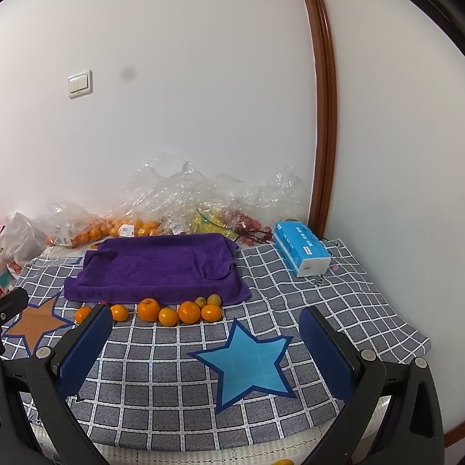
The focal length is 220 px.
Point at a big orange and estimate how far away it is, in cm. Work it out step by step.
Location: (188, 312)
Edge pixels: (177, 312), (200, 312)
Size in the image = 200 - 177 = 23 px
Actual size: about 4.0 cm
Distance from the camera = focal length * actual size / size in the image = 220 * 4.0 / 23 = 38.3 cm
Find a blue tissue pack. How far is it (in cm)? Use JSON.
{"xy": [298, 244], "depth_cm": 47.3}
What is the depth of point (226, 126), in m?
0.60
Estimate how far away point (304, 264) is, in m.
0.44
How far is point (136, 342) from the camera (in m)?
0.34
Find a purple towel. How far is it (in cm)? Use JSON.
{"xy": [169, 270], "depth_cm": 50.7}
